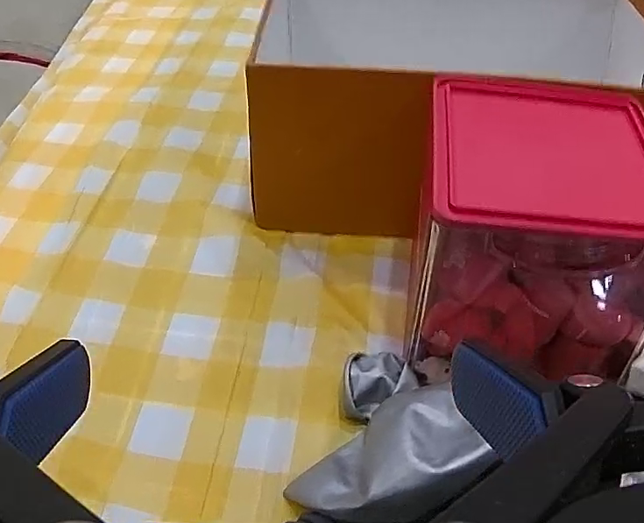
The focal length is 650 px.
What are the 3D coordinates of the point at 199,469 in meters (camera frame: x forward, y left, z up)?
(0.293, 0.056, -0.098)

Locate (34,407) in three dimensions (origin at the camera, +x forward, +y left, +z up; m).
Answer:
(0.110, 0.052, -0.028)

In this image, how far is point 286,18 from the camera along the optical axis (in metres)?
0.507

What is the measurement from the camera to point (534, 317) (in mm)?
282

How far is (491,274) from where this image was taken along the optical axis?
0.268 m

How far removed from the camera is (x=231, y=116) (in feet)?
1.690

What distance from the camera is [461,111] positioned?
1.016 feet

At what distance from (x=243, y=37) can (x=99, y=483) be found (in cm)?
47.3

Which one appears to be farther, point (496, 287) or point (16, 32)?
point (16, 32)

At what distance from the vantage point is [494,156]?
0.283 m

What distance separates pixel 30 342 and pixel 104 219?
0.109m

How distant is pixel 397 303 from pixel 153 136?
0.242 metres

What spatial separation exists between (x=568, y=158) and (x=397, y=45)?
292mm

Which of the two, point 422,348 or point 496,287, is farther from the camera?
point 422,348

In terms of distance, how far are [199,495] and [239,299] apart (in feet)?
0.408

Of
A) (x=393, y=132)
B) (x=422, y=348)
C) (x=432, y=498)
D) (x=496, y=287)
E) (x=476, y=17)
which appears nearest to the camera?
(x=432, y=498)

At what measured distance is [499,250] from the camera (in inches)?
10.18

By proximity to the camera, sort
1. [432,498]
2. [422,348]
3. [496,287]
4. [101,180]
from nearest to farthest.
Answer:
1. [432,498]
2. [496,287]
3. [422,348]
4. [101,180]

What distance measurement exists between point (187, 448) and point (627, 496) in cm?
26.2

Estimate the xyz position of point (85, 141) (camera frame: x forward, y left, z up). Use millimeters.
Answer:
(488, 186, 93)

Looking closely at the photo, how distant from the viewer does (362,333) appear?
1.165 ft

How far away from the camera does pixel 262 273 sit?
38.6 cm
